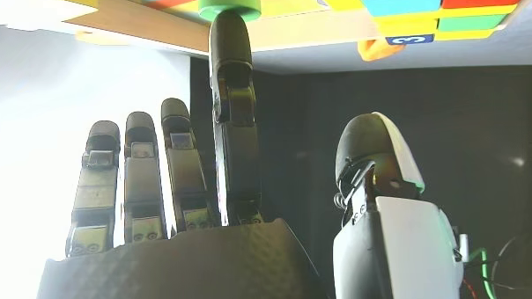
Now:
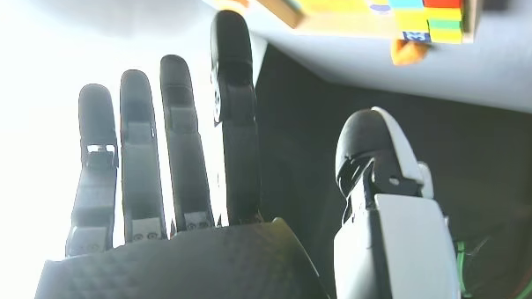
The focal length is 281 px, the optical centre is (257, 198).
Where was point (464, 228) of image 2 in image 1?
[480, 203]
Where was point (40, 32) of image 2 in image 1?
out of view
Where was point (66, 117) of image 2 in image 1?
out of view
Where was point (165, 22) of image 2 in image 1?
[36, 70]
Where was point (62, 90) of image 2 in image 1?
out of view
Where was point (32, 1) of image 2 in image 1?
out of view
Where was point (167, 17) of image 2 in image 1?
[37, 62]
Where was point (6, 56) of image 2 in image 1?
out of view
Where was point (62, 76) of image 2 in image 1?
out of view
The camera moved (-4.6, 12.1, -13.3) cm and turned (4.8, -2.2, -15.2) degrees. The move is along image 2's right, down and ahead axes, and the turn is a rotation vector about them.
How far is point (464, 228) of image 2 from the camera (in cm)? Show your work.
In image 1: (480, 203)
Lens distortion: too large to triangulate
Depth ≈ 73.0 cm
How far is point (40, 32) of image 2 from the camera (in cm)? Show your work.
In image 1: out of view, so can't triangulate
Depth ≈ 38.8 cm
